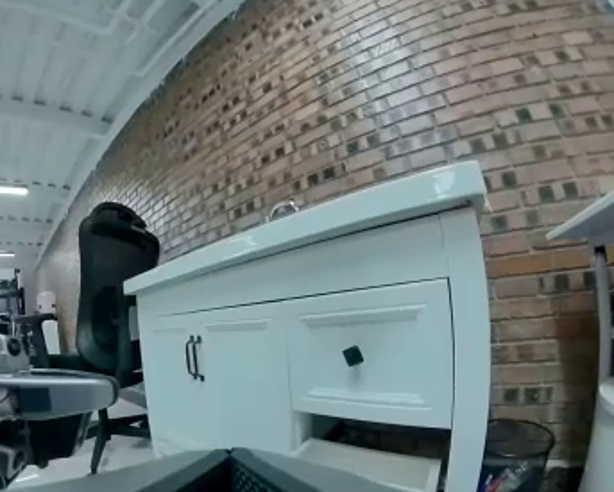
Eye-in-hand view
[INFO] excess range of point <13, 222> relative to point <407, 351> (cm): 248
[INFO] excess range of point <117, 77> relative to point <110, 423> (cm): 107
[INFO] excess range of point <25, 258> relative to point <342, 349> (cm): 255
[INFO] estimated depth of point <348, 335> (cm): 44
